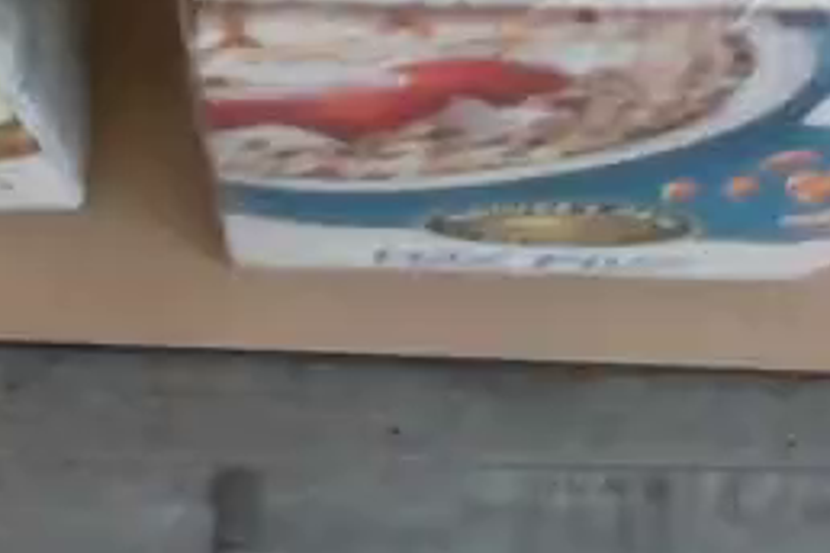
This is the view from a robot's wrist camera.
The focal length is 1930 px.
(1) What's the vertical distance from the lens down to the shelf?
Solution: The camera is at 432 millimetres.
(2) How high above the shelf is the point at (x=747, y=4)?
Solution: Its height is 205 millimetres.
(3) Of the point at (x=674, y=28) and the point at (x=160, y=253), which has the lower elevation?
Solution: The point at (x=160, y=253) is lower.
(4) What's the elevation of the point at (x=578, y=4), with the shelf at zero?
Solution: It's 205 millimetres up.
